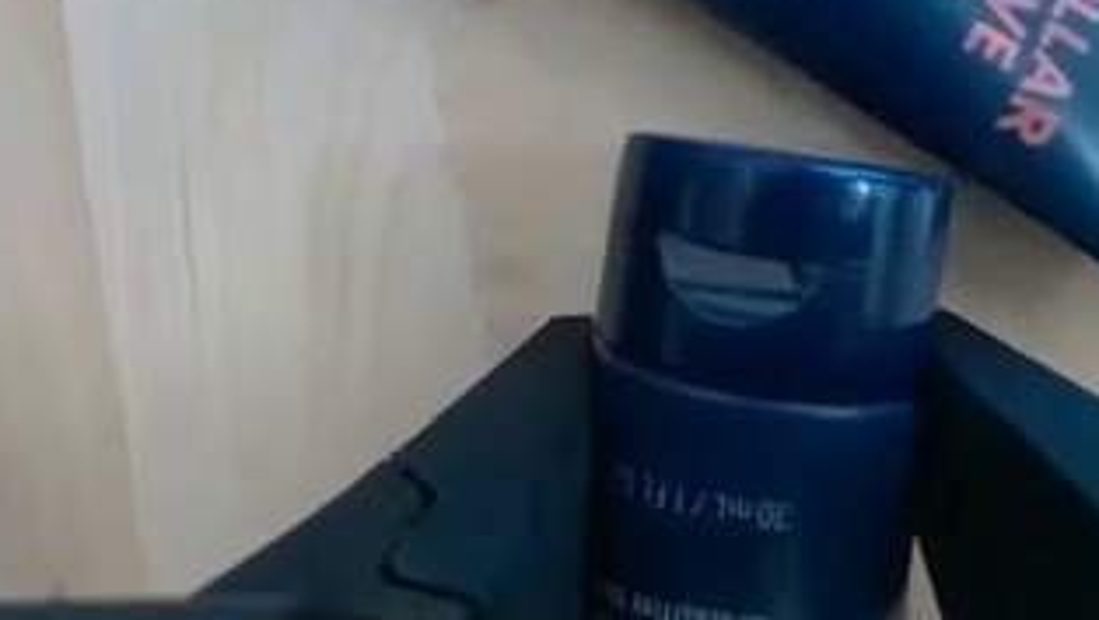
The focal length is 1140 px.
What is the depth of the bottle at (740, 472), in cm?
9.0
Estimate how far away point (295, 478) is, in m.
0.119
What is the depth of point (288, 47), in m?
0.124
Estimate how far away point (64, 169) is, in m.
0.128
